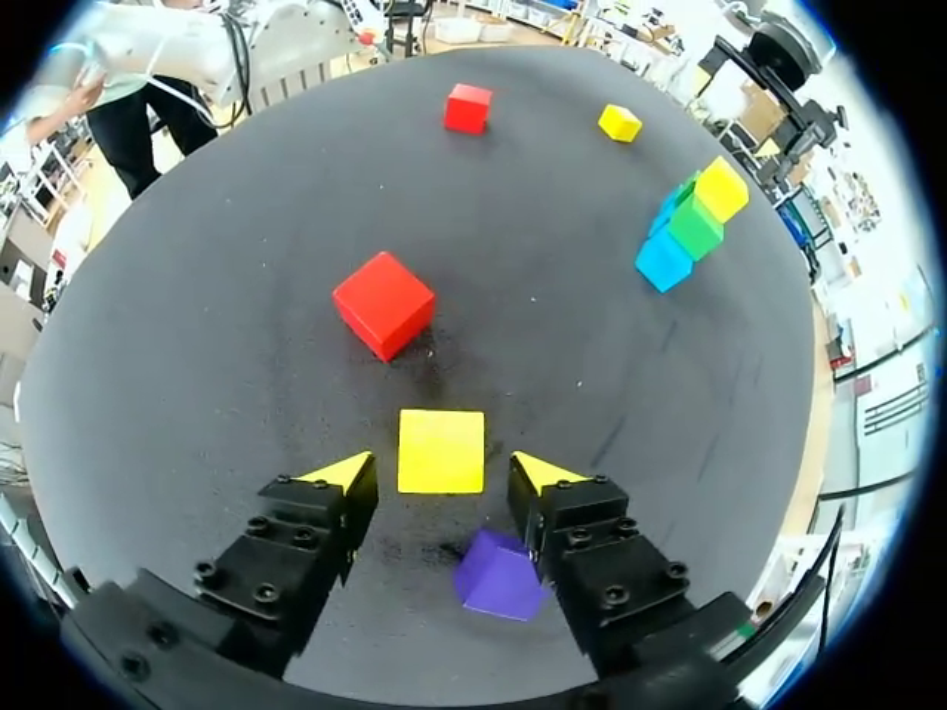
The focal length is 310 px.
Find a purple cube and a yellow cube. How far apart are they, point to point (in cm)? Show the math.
Purple cube: at (497, 573), depth: about 9.2 cm
Yellow cube: at (443, 451), depth: about 10.5 cm
Offset in the image plane: about 5.1 cm
Depth offset = 10.5 - 9.2 = 1.3 cm
Distance = sqrt(offset in the image plane^2 + depth offset^2) = sqrt(5.1^2 + 1.3^2) = 5.3 cm
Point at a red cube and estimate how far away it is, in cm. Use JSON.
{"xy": [383, 303], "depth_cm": 11.8}
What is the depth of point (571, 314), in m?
0.163
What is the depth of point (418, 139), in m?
0.192
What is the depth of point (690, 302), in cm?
18.3
